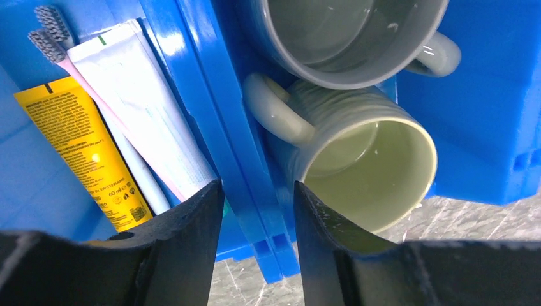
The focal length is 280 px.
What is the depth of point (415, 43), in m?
0.134
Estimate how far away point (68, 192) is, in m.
0.201
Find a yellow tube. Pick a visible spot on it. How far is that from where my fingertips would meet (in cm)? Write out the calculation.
Where the fingertips would meet: at (258, 187), depth ≈ 14.9 cm
Yellow tube: at (57, 103), depth ≈ 19.1 cm
Ahead = object depth - fingertip depth = 19.1 - 14.9 = 4.2 cm
Right of the fingertips ≈ -14.3 cm
Down from the fingertips ≈ -5.3 cm
Straight-line distance = sqrt(ahead^2 + right^2 + down^2) = sqrt(4.2^2 + (-14.3)^2 + (-5.3)^2) = 15.8 cm
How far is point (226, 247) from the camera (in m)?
0.225
